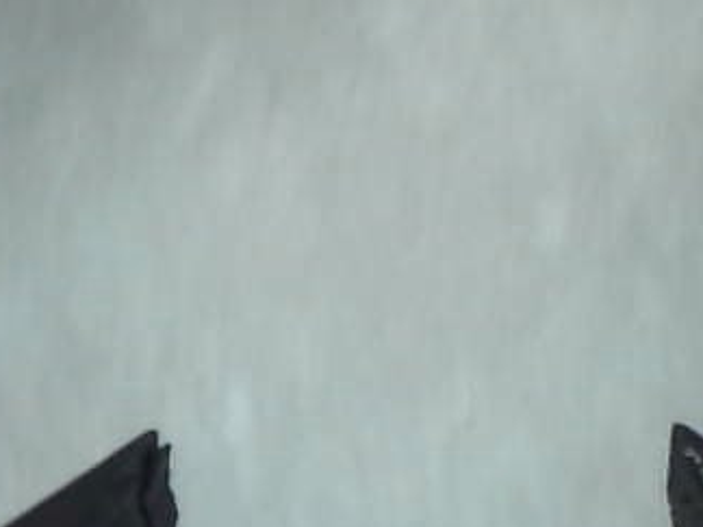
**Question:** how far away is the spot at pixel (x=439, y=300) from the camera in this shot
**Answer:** Maybe 338 mm.

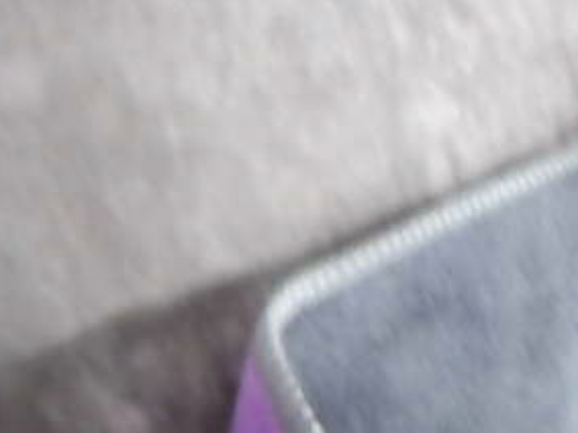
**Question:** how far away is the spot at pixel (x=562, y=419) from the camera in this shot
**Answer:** Maybe 224 mm.

